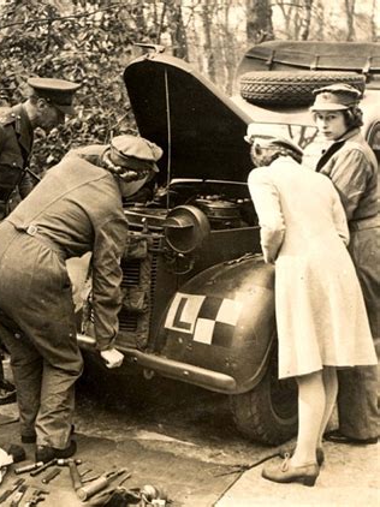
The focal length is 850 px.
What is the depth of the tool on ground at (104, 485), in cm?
382.0
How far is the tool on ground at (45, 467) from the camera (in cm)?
418.8
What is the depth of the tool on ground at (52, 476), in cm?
412.1
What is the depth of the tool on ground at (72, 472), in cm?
412.1
